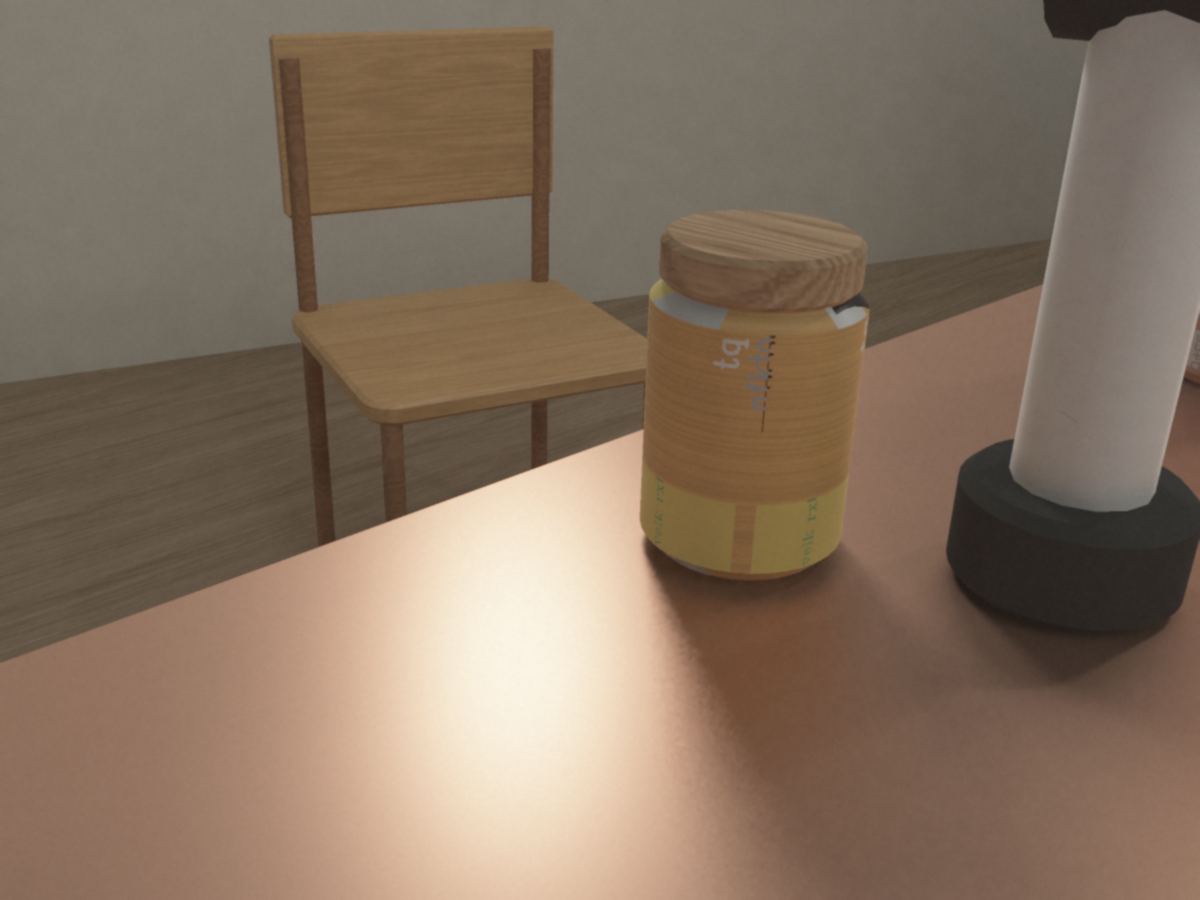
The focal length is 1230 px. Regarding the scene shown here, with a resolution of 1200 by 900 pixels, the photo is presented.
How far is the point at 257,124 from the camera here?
276.8cm

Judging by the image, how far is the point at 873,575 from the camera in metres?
0.388

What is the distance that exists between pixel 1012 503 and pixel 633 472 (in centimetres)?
14.2

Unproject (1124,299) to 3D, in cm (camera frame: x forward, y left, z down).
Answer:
(33.0, -14.1, -4.0)

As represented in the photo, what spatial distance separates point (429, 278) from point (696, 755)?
2884mm

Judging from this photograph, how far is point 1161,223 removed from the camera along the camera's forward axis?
1.049ft

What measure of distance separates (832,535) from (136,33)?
2597 mm

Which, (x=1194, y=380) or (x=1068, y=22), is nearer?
(x=1068, y=22)

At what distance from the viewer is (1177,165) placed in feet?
1.028

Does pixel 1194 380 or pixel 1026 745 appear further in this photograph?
pixel 1194 380

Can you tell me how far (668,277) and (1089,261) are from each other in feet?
0.379

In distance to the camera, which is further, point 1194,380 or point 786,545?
point 1194,380

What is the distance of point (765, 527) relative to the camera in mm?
369

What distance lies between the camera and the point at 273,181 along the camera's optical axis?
2.834 meters

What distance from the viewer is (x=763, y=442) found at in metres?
0.357

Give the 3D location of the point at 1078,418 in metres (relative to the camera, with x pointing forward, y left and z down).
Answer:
(0.347, -0.135, -0.009)

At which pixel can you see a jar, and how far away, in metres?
(752, 390), 0.350 metres

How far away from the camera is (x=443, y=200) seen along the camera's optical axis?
186.2cm
